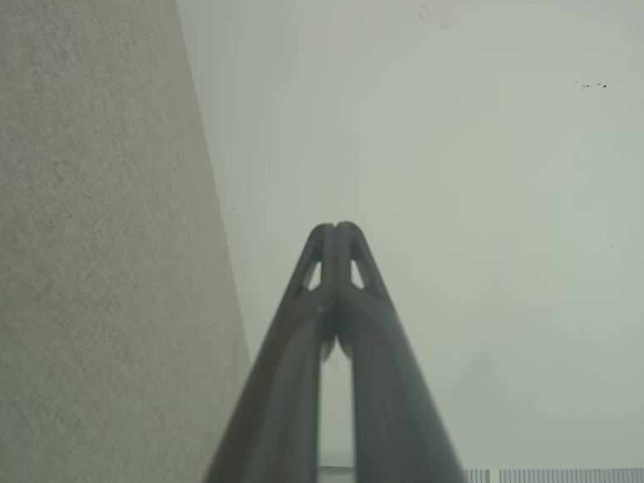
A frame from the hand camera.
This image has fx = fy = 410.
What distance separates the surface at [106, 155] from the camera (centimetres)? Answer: It's roughly 21.9 centimetres from the lens.
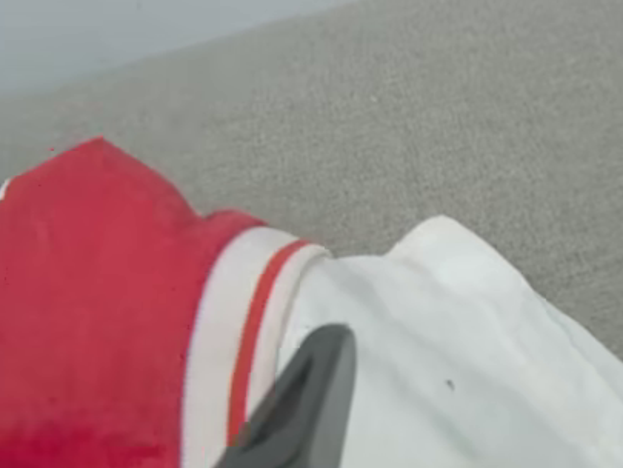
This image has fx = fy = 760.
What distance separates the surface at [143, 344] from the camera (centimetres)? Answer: It's roughly 17.9 centimetres from the lens.
